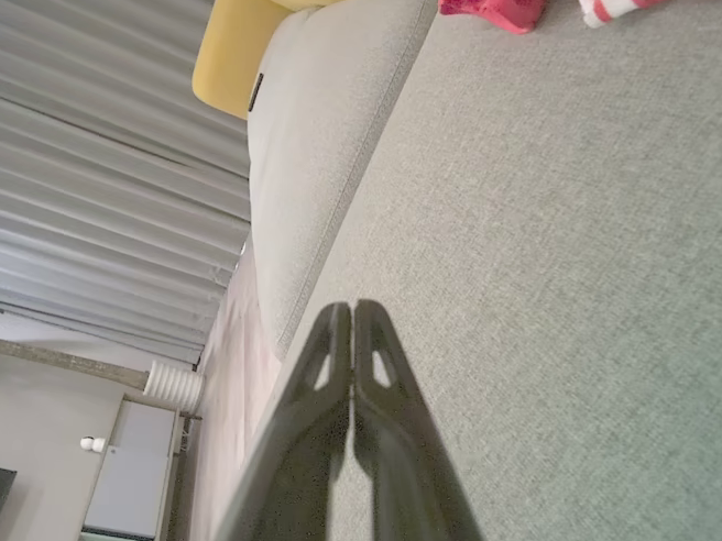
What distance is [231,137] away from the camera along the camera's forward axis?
12.311 feet

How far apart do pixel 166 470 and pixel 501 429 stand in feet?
9.714

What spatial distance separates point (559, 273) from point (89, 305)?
14.304 feet

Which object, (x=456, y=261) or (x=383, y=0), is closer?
(x=456, y=261)

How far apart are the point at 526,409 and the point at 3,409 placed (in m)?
3.680

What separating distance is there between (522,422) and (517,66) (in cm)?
16.5

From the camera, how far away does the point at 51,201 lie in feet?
11.967

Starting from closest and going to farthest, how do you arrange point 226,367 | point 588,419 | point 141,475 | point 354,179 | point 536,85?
point 588,419 < point 536,85 < point 354,179 < point 141,475 < point 226,367

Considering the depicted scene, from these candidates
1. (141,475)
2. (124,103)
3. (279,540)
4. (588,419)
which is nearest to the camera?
(279,540)

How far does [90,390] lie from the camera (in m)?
3.520

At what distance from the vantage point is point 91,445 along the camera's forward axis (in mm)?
3132

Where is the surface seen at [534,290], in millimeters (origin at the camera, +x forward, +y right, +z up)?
(197, 62, -7)

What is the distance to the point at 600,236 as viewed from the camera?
17.8 cm

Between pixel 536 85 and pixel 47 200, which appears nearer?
pixel 536 85

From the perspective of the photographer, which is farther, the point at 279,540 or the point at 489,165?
the point at 489,165

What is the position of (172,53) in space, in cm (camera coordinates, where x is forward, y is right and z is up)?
(346.7, -122.2, 140.8)

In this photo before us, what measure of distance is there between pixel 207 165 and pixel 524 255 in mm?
3832

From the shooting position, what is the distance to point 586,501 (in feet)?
0.513

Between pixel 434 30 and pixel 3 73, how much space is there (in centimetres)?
383.3

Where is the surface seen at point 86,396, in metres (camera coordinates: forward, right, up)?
(3.452, -1.787, -0.820)

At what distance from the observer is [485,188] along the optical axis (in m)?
0.244

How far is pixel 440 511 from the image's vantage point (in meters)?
0.061

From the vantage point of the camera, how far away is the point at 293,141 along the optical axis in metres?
0.900
